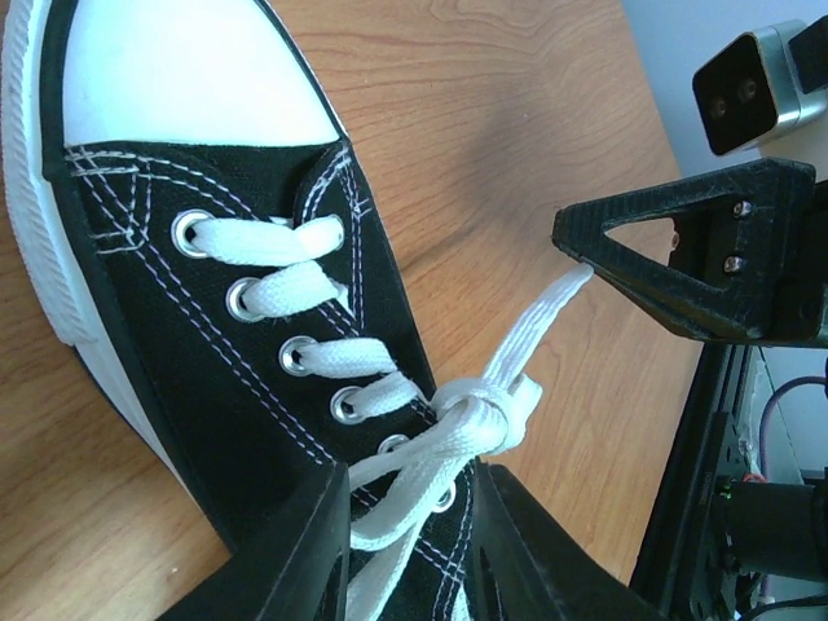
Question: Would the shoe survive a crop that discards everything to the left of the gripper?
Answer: no

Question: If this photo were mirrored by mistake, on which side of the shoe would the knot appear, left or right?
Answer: left

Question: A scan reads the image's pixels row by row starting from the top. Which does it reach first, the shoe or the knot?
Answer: the shoe

